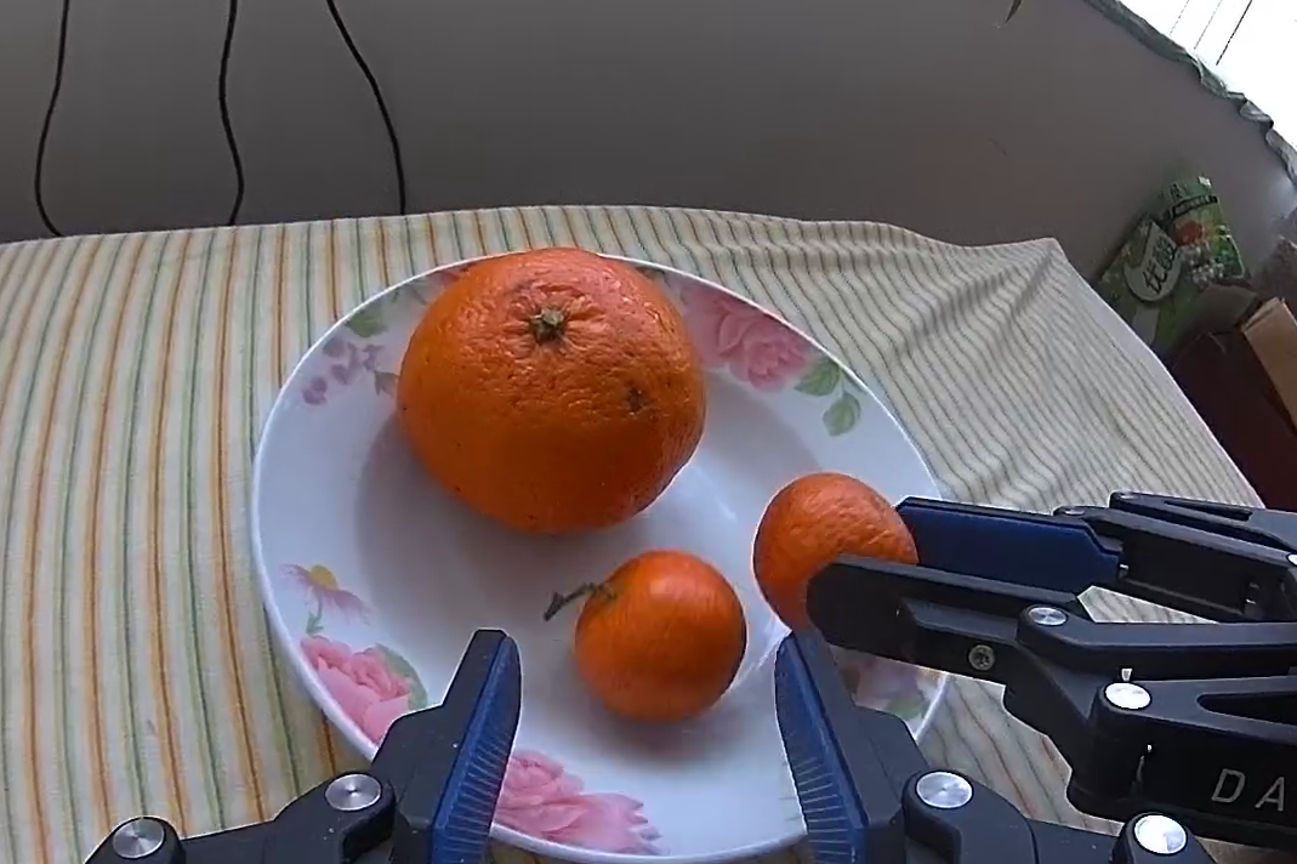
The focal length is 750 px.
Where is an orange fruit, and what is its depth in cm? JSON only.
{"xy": [551, 381], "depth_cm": 15.6}
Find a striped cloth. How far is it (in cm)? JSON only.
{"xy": [86, 420], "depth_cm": 17.6}
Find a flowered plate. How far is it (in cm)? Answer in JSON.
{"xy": [382, 573], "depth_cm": 16.1}
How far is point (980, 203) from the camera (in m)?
0.611
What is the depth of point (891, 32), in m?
0.446
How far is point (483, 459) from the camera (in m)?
0.158
